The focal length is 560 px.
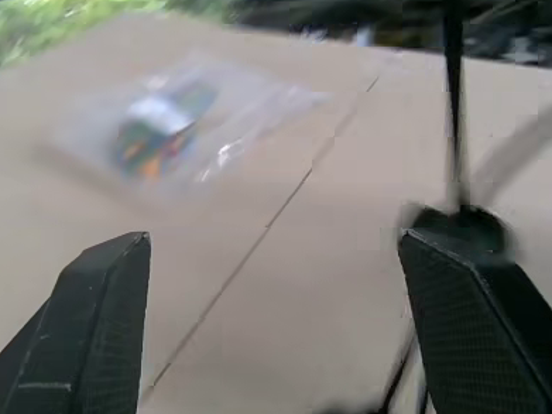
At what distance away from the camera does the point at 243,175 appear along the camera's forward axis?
0.40 metres

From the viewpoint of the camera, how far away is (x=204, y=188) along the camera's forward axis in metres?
0.38

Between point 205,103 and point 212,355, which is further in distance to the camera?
point 205,103

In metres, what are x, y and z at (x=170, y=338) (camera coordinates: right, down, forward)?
(-0.053, 0.066, 0.275)

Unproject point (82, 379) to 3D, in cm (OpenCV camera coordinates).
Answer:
(-2.2, 1.9, 6.0)

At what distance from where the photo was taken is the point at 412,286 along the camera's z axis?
0.342 feet

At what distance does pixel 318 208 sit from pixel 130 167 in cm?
13.6

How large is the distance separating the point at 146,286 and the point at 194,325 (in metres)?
0.20

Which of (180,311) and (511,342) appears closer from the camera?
(511,342)

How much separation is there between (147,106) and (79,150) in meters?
0.07

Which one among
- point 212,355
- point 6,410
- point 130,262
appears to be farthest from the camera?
point 212,355

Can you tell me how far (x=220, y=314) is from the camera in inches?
11.42

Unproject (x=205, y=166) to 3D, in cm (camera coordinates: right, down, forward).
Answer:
(-5.2, -3.0, 40.2)

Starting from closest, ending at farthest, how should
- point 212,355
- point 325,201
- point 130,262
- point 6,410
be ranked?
point 6,410
point 130,262
point 212,355
point 325,201

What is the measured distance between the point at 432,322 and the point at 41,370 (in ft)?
0.20

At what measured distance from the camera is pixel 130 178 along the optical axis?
0.38m

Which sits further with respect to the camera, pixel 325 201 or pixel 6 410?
pixel 325 201

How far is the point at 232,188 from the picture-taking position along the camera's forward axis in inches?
15.19

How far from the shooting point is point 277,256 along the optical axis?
332 millimetres

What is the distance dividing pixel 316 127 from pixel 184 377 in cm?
26.5

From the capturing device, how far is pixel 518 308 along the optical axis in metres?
0.07

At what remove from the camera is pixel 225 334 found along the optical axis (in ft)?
0.92

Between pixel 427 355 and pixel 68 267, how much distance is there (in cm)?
6.0
